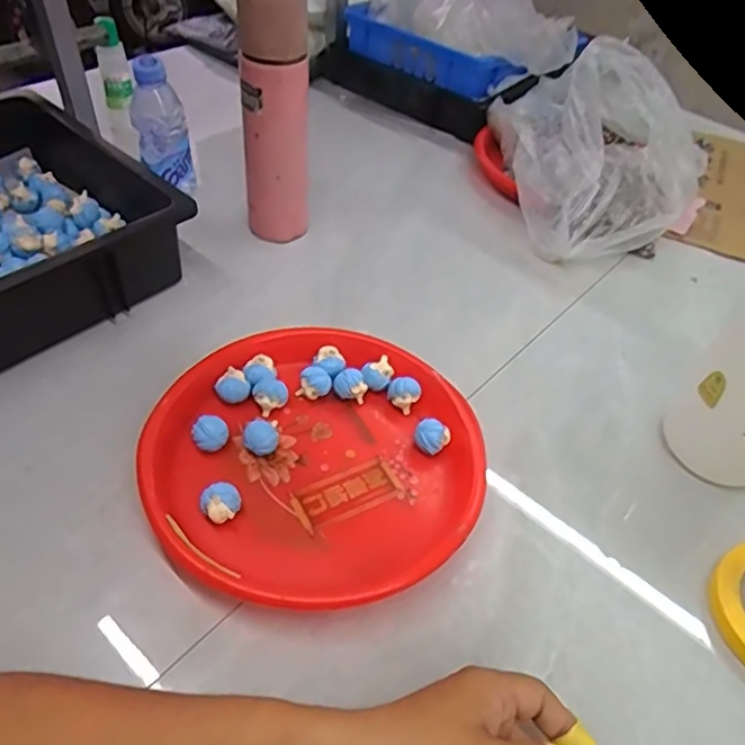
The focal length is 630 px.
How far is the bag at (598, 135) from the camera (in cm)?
70.9
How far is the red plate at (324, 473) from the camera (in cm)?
49.7
